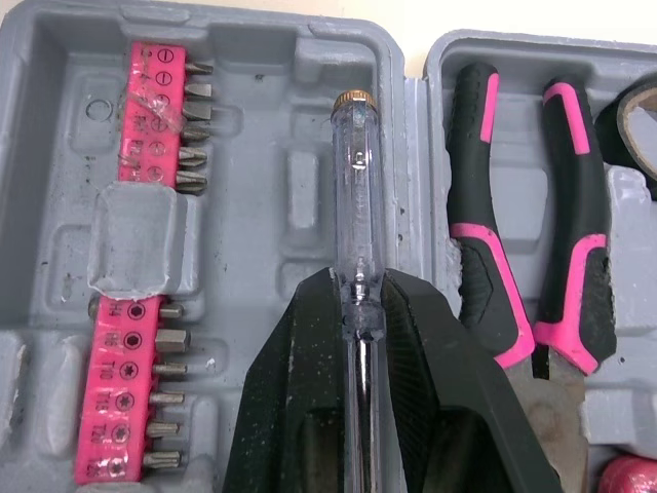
[request] So how far away from us is pixel column 546, row 408 in this picture? Report lengths in inches. Number only.
[reply] 4.5
[request] How distant is pixel column 383, row 134 from pixel column 559, row 335? Report lengths in inches. Number only.
[reply] 3.1
[request] What depth would a depth sensor at the camera report for pixel column 215, row 352? Report lengths in inches. Number only.
[reply] 4.4
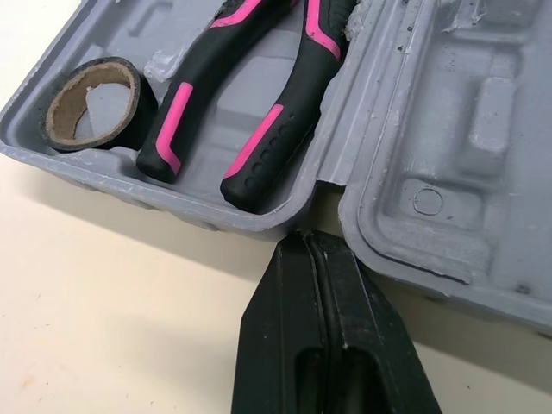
[request] So how far away from us is the hinge at column 347, row 147 in this picture? Report lengths in inches. Number only.
[reply] 3.5
[request] How distant is pixel column 183, row 23 from the hinge at column 347, row 147? Report lengths in inches. Number only.
[reply] 3.6
[request] What depth would a depth sensor at the camera report for pixel column 462, row 126? Report lengths in inches. Number only.
[reply] 3.6
